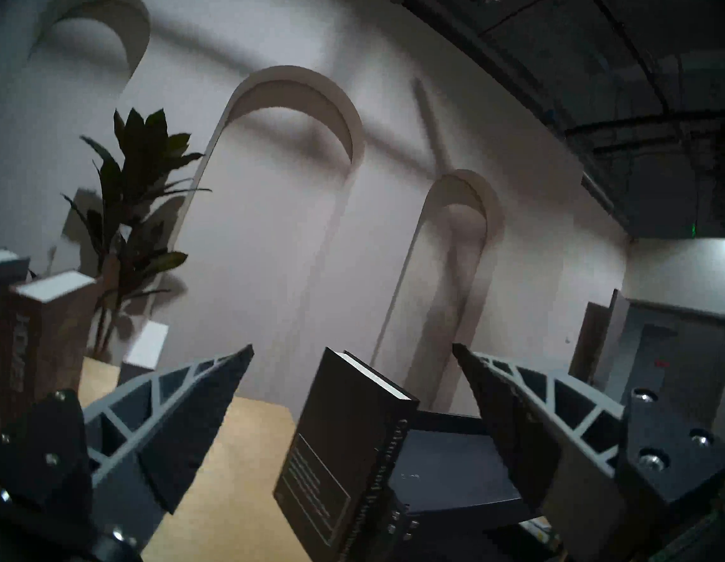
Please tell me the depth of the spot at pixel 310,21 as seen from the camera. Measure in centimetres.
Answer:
154.3
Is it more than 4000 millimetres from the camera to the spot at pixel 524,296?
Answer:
no
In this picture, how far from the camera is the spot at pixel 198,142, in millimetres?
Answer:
1399
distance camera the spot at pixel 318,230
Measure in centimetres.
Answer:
189.7
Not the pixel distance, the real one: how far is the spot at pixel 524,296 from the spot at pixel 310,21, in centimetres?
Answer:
248.8
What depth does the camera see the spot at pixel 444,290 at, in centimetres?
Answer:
237.5
